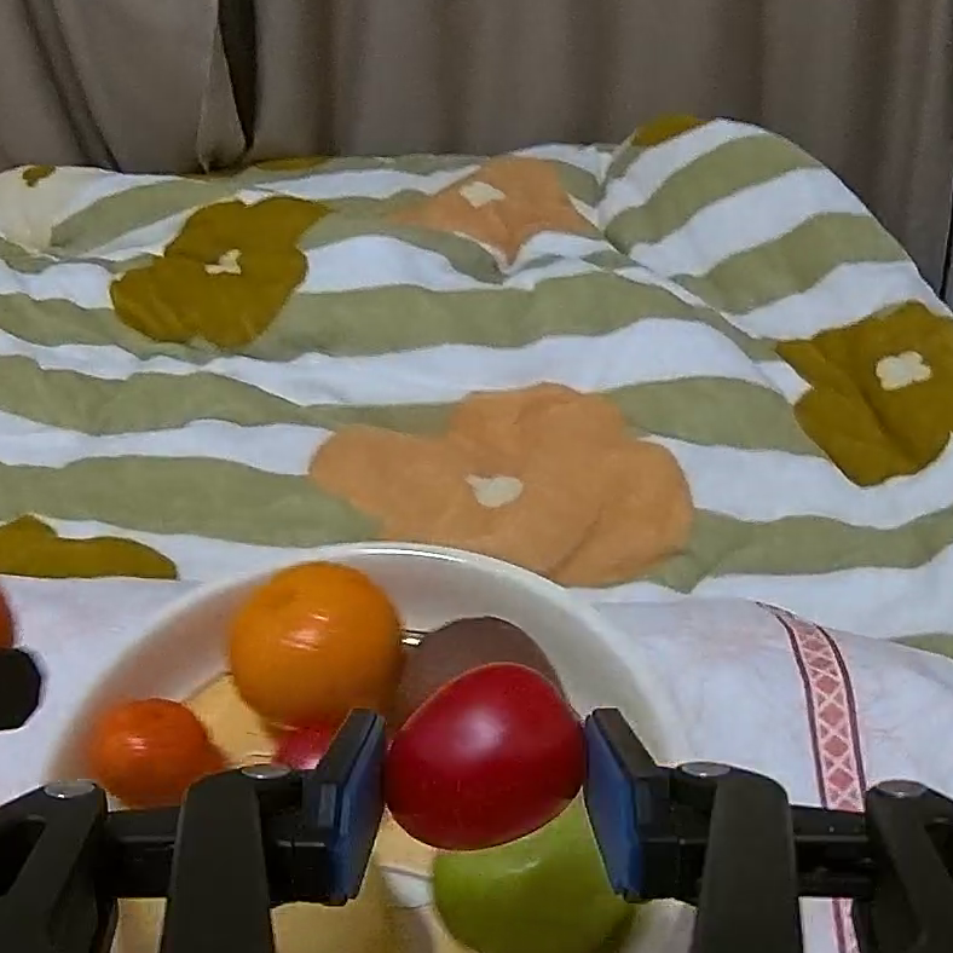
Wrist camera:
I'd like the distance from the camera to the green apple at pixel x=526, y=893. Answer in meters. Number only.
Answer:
0.206
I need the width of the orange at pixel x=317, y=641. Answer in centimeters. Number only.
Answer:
5.8
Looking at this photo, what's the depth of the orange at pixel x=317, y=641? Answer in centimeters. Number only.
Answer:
27.5
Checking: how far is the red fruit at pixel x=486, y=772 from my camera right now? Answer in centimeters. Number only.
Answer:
13.2
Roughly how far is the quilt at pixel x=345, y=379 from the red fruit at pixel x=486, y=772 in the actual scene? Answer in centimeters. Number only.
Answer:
68.7
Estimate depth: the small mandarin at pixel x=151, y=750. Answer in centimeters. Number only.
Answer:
25.3
